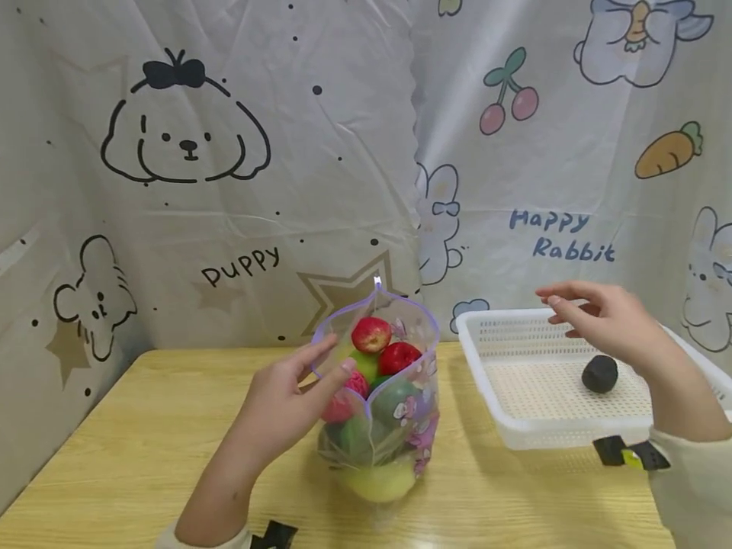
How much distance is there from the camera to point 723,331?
21.77 inches

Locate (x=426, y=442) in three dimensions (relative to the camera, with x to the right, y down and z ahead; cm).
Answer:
(7.2, 21.8, 43.9)

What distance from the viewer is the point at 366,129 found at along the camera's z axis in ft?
1.87

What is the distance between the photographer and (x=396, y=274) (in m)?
0.68

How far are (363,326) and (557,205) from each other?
0.45 m

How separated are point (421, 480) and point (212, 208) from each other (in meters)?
0.54

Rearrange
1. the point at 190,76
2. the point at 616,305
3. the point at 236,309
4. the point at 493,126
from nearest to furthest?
the point at 616,305, the point at 190,76, the point at 493,126, the point at 236,309

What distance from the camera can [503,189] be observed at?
657mm

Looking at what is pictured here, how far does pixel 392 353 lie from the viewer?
47.5 centimetres

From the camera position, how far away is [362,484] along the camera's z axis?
1.459 ft

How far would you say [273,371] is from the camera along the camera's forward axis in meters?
0.33

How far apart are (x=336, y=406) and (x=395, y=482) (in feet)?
0.41

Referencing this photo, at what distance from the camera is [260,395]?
319 mm

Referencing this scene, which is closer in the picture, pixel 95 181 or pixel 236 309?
pixel 95 181

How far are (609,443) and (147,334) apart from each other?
0.78 m

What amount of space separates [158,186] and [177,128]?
102 mm

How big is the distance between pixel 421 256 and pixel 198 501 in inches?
20.28

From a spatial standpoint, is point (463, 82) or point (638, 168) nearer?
point (463, 82)

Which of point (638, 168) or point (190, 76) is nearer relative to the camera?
point (190, 76)

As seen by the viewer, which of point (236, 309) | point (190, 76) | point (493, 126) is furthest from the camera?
point (236, 309)

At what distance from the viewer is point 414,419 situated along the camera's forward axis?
398 mm

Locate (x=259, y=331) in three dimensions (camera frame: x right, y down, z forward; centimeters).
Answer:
(-20.1, 12.1, 73.8)

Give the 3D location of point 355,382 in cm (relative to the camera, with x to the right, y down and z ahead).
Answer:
(-1.2, 14.2, 44.9)
